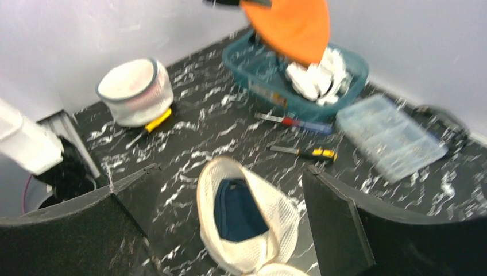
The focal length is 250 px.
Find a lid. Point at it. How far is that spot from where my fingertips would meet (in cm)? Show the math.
Where the fingertips would meet: at (230, 170), depth ≈ 14.9 cm
Lid: at (289, 24), depth ≈ 35.8 cm
Ahead = object depth - fingertip depth = 35.8 - 14.9 = 20.9 cm
Right of the fingertips ≈ 7.4 cm
Down from the fingertips ≈ -18.5 cm
Total distance = sqrt(ahead^2 + right^2 + down^2) = sqrt(20.9^2 + 7.4^2 + (-18.5)^2) = 28.9 cm
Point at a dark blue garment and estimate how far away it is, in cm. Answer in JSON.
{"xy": [239, 219], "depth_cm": 45.0}
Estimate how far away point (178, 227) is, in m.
0.490
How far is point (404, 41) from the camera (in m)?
0.612
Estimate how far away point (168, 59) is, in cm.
81.3
